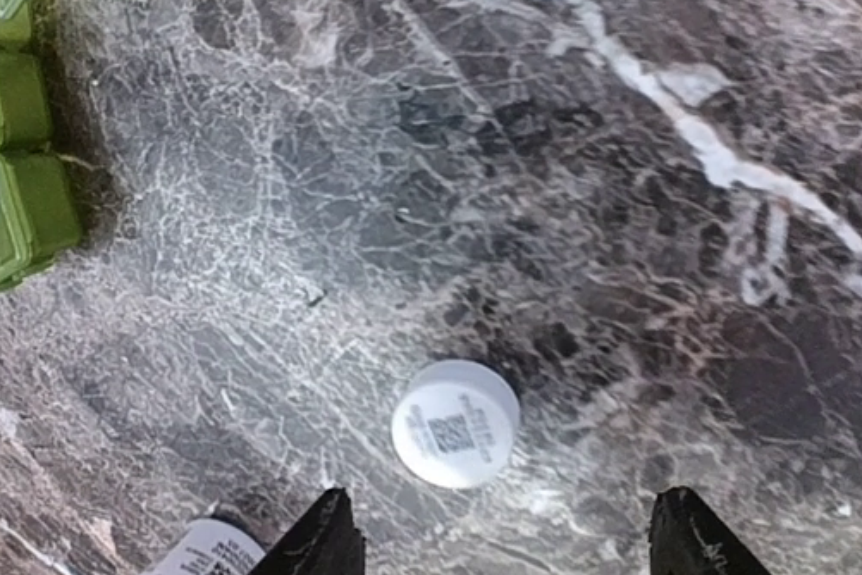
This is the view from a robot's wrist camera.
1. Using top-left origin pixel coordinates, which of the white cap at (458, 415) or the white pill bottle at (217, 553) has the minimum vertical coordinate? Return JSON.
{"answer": "the white cap"}
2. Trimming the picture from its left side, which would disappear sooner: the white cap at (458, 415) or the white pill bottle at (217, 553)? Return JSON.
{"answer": "the white pill bottle"}
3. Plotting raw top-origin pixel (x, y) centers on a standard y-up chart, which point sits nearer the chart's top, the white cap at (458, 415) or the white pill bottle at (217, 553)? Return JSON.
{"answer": "the white pill bottle"}
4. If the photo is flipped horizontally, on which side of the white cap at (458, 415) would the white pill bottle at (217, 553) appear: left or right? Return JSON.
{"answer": "right"}
